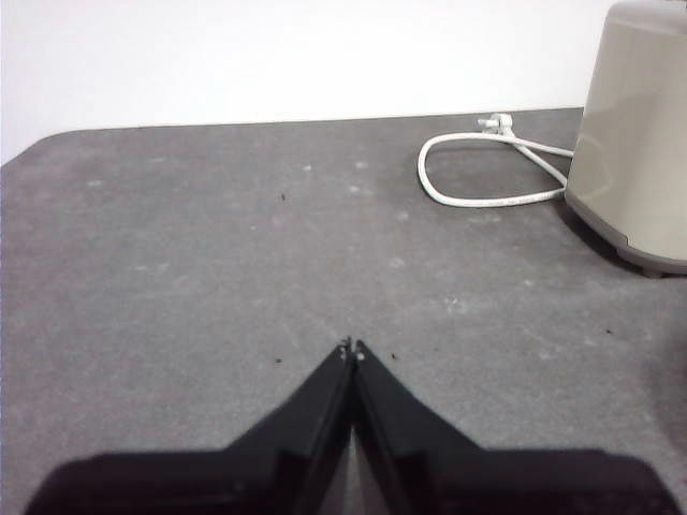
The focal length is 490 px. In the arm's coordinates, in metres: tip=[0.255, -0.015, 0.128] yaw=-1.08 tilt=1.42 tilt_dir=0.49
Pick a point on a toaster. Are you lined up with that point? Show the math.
Toaster: pixel (636, 129)
Spot straight below the gripper: below the picture
Error right in the picture ≈ 0.203 m
Error up in the picture ≈ 0.245 m
Picture right, in the arm's axes = (cos(yaw), sin(yaw)) = (cos(-1.08), sin(-1.08)) = (0.471, -0.882)
Picture up, in the arm's axes = (-sin(yaw), cos(yaw)) = (0.882, 0.471)
Move = error right · picture right + error up · picture up = 0.203 · (0.471, -0.882) + 0.245 · (0.882, 0.471) = (0.312, -0.064) m
New position = tip + move = (0.255, -0.015) + (0.312, -0.064) = (0.567, -0.079) m
Length of the move = √(0.312² + (-0.064)²) = 0.318 m
Lined up (within 0.02 m)? 0.318 ≥ 0.02, so no
